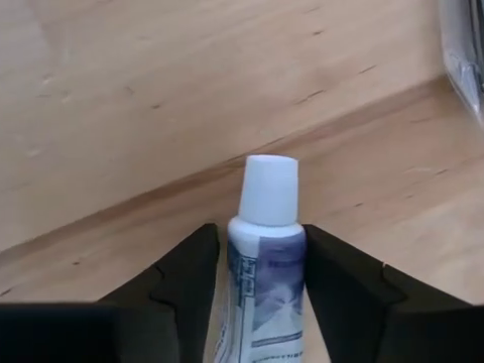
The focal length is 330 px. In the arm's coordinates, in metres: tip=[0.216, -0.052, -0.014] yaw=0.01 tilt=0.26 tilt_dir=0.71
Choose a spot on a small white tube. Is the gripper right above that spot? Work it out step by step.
Small white tube: pixel (264, 264)
Going straight down, the gripper lands at: (259, 241)
Error right in the picture: about -0.004 m
Error up in the picture: about 0.000 m
Picture right, in the arm's axes = (cos(yaw), sin(yaw)) = (cos(0.01), sin(0.01)) = (1.000, 0.010)
Picture up, in the arm's axes = (-sin(yaw), cos(yaw)) = (-0.010, 1.000)
Move = error right * picture right + error up * picture up = -0.004 * (1.000, 0.010) + 0.000 * (-0.010, 1.000) = (-0.004, 0.000) m
New position = tip + move = (0.216, -0.052) + (-0.004, 0.000) = (0.212, -0.052) m
Distance to move = sqrt((-0.004)^2 + 0.000^2) = 0.004 m
Lined up (within 0.02 m)? 0.004 < 0.02, so yes
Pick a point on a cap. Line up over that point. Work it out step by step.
Cap: pixel (269, 191)
Going straight down, the gripper lands at: (259, 241)
Error right in the picture: about -0.002 m
Error up in the picture: about 0.020 m
Picture right, in the arm's axes = (cos(yaw), sin(yaw)) = (cos(0.01), sin(0.01)) = (1.000, 0.010)
Picture up, in the arm's axes = (-sin(yaw), cos(yaw)) = (-0.010, 1.000)
Move = error right * picture right + error up * picture up = -0.002 * (1.000, 0.010) + 0.020 * (-0.010, 1.000) = (-0.002, 0.020) m
New position = tip + move = (0.216, -0.052) + (-0.002, 0.020) = (0.214, -0.032) m
Distance to move = sqrt((-0.002)^2 + 0.020^2) = 0.02010 m
Already lined up (within 0.02 m)? 0.02010 >= 0.02, so no
